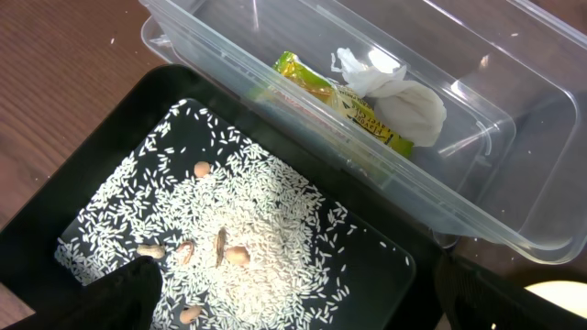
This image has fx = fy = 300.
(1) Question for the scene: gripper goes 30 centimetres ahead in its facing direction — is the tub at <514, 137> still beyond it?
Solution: No.
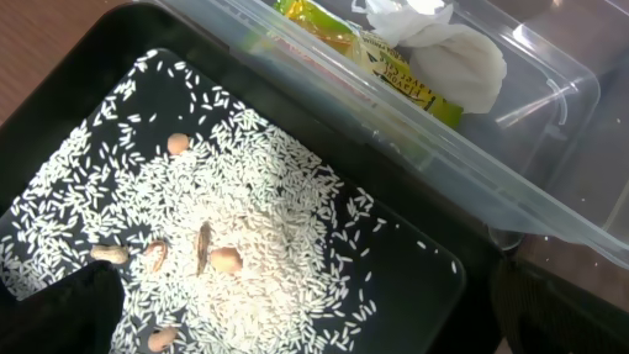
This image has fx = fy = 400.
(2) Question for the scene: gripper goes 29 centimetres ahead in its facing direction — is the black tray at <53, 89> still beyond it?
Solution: No.
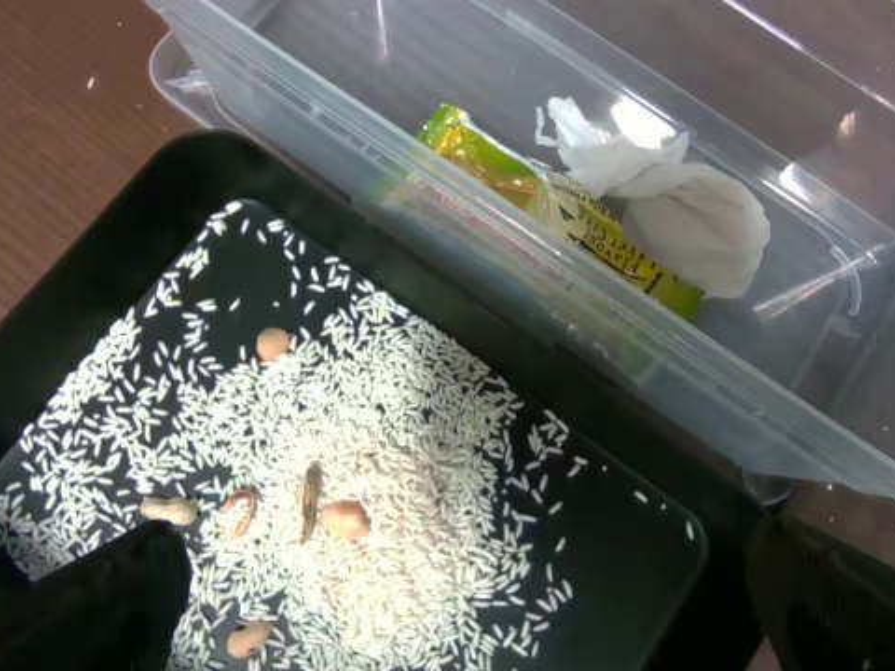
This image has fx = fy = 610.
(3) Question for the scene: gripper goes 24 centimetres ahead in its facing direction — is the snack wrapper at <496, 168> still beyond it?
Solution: No.
